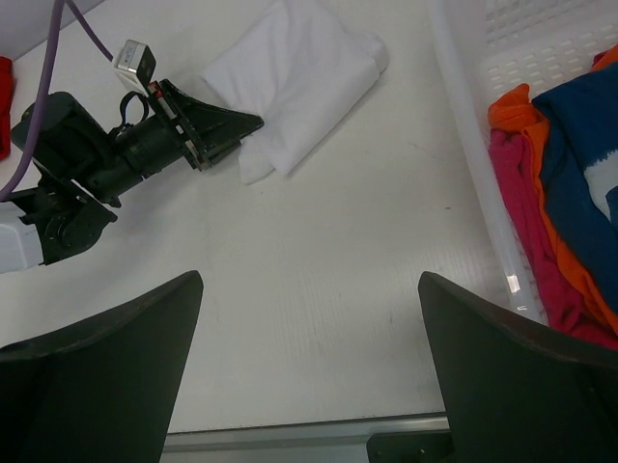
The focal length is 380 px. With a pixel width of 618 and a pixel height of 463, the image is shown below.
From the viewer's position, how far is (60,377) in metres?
0.067

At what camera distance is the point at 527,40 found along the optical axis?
13.93 inches

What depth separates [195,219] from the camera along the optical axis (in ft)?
1.602

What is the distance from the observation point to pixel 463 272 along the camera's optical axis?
34.9 cm

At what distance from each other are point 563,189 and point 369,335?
0.695ft

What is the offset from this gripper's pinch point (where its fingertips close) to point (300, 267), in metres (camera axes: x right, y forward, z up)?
(-0.009, 0.268, -0.017)

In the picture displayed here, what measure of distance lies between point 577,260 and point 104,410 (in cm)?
27.5

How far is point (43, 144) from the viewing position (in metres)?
0.354

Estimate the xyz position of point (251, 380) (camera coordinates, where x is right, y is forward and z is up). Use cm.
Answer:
(-6.6, 42.0, -16.1)

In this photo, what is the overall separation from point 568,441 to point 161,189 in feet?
1.740

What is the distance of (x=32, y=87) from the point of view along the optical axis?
27.91 inches

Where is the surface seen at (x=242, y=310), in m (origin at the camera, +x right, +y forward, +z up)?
(-0.078, 0.439, -0.086)

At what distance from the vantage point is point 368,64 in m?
0.421

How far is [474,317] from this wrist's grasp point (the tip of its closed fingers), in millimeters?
67

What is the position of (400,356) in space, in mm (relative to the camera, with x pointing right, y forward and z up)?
(86, 360, -115)

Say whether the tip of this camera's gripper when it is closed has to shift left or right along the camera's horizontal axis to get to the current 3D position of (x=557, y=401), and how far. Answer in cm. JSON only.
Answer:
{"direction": "right", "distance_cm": 4.6}

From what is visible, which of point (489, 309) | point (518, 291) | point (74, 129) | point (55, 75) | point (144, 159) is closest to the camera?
point (489, 309)

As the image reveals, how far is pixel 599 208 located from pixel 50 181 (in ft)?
1.536

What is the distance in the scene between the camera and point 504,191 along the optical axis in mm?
258

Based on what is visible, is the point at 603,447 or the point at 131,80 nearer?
the point at 603,447

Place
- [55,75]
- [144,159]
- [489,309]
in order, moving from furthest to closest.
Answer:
1. [55,75]
2. [144,159]
3. [489,309]

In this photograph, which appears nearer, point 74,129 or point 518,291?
point 518,291

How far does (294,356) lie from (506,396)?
0.338m

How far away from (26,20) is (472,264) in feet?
2.902

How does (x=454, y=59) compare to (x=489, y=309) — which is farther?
(x=454, y=59)

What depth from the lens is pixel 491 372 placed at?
0.296 ft

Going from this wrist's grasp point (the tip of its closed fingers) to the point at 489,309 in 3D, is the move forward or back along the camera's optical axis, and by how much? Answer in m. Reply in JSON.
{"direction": "back", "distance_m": 0.047}
